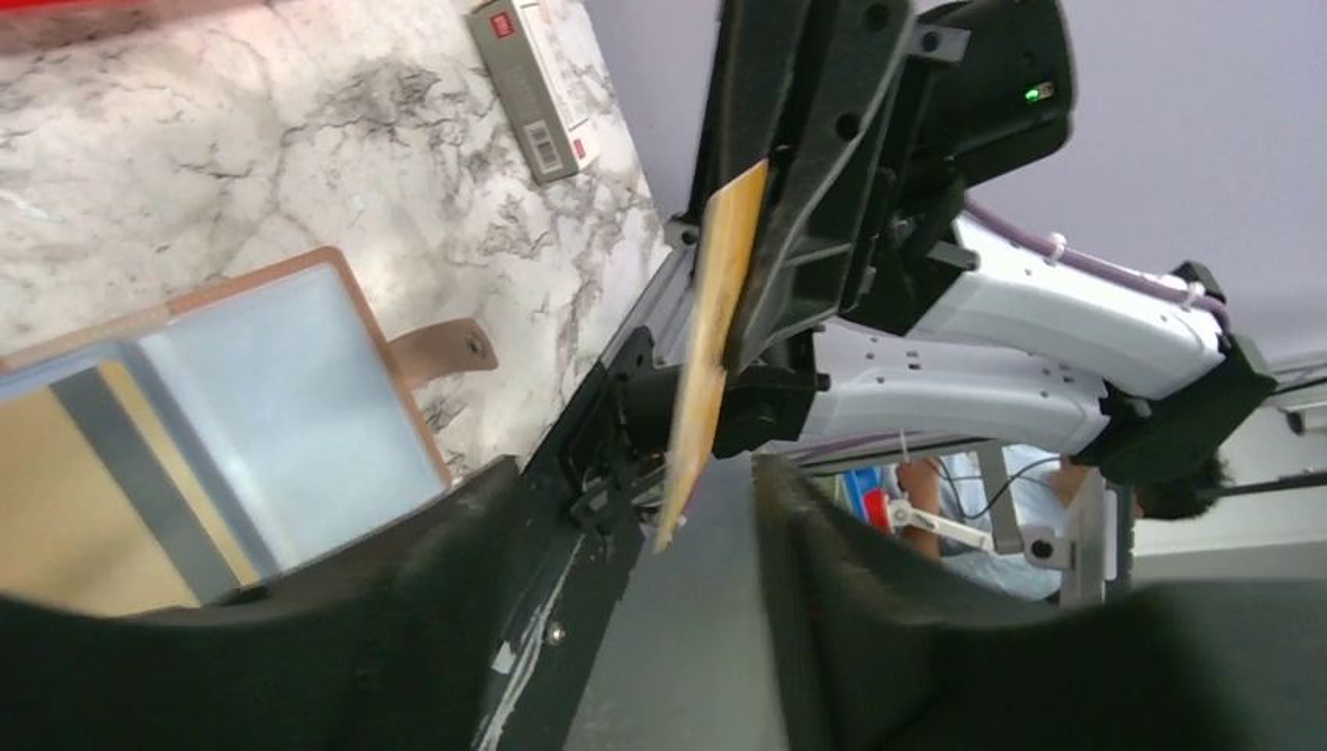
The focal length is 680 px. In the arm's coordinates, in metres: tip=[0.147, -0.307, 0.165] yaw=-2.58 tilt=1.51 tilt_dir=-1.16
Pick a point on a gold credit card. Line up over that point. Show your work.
Gold credit card: pixel (730, 219)
Where the gripper would land: (196, 548)
Offset right in the picture ≈ -0.008 m (measured parallel to the ground, though from here the point appears right of the landing spot)
Offset up in the picture ≈ 0.057 m
Picture right, in the arm's axes = (cos(yaw), sin(yaw)) = (cos(-2.58), sin(-2.58)) = (-0.846, -0.533)
Picture up, in the arm's axes = (-sin(yaw), cos(yaw)) = (0.533, -0.846)
Move = offset right · picture right + offset up · picture up = -0.008 · (-0.846, -0.533) + 0.057 · (0.533, -0.846) = (0.037, -0.044) m
New position = tip + move = (0.147, -0.307) + (0.037, -0.044) = (0.184, -0.351) m
Length of the move = √(0.037² + (-0.044)²) = 0.057 m
Lined up before moving (within 0.02 m)? 0.057 ≥ 0.02, so no
